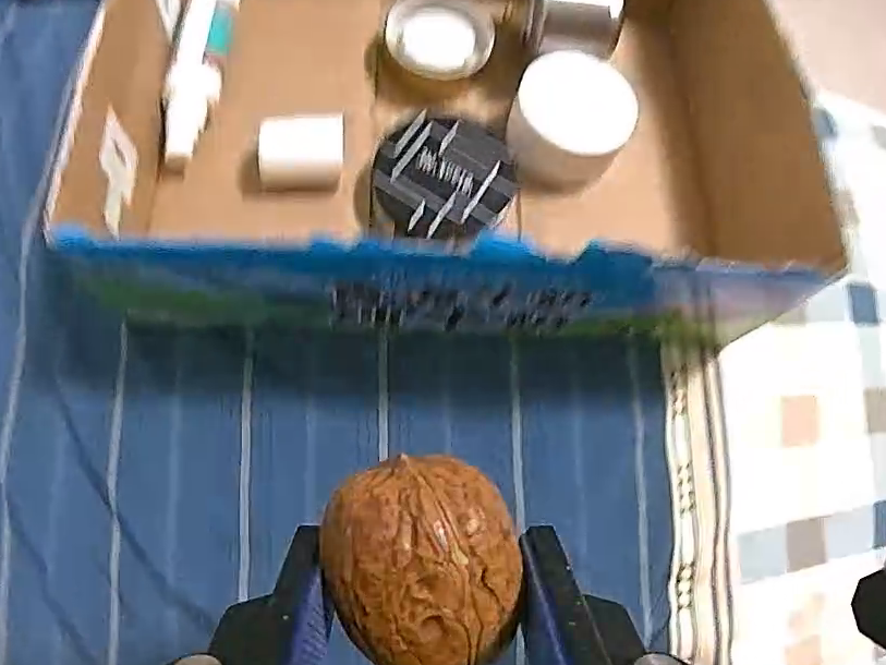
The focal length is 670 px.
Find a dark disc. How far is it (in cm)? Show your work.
Position in the image: (447, 170)
Edge pixels: (367, 177), (517, 177)
Apparent size = 517 − 367 = 150 px
Real size ≈ 7.6 cm
Distance = focal length × real size ÷ apparent size = 670 × 7.6 ÷ 150 = 33.9 cm
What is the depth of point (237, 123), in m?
0.349
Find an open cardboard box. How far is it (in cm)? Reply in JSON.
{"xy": [741, 9], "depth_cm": 30.9}
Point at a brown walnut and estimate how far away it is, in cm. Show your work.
Position in the image: (424, 565)
Edge pixels: (333, 609), (516, 528)
Apparent size = √((516 − 333)² + (609 − 528)²) = 200 px
Real size ≈ 3.2 cm
Distance = focal length × real size ÷ apparent size = 670 × 3.2 ÷ 200 = 10.7 cm
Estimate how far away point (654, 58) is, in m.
0.397
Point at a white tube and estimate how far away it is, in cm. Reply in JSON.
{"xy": [196, 53], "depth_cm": 32.7}
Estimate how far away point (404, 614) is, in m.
0.098
